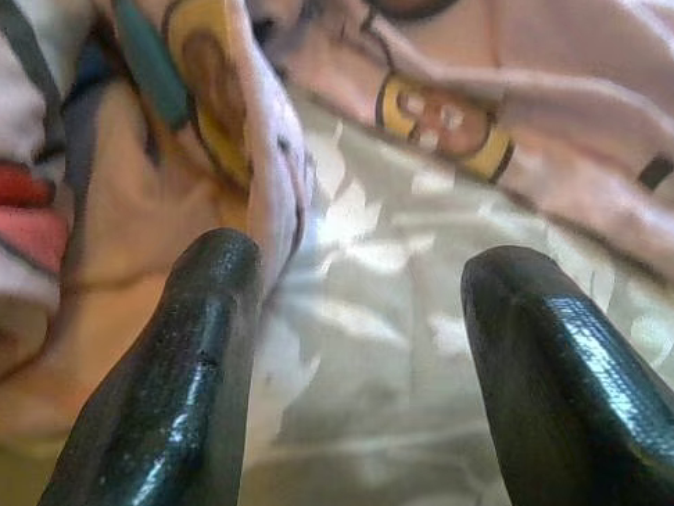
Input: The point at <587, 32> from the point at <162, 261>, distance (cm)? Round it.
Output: 24 centimeters.
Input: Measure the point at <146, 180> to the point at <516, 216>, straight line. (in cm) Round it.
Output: 16 centimeters.
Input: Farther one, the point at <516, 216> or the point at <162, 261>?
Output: The point at <516, 216>.
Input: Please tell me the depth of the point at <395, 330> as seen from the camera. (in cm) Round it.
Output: 21 centimeters.
